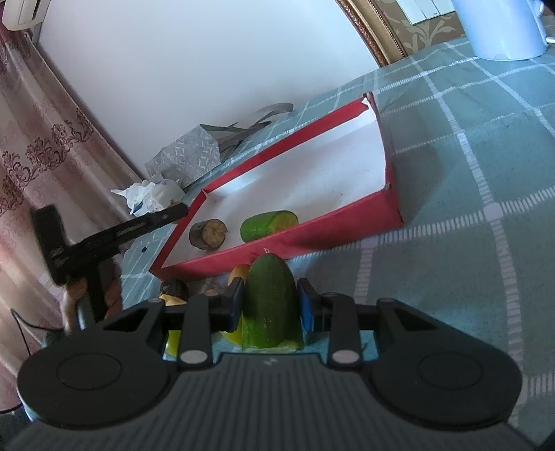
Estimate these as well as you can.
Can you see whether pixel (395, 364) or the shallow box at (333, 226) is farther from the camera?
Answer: The shallow box at (333, 226), I'd say.
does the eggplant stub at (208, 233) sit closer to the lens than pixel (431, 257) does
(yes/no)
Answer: No.
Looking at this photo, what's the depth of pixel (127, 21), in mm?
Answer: I'd estimate 673 millimeters.
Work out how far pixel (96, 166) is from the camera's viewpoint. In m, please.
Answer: The camera is 1.096 meters from pixel (96, 166).
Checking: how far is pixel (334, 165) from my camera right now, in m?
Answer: Its depth is about 0.275 meters.
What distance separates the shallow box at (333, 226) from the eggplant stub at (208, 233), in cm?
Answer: They're about 17.6 centimeters apart.
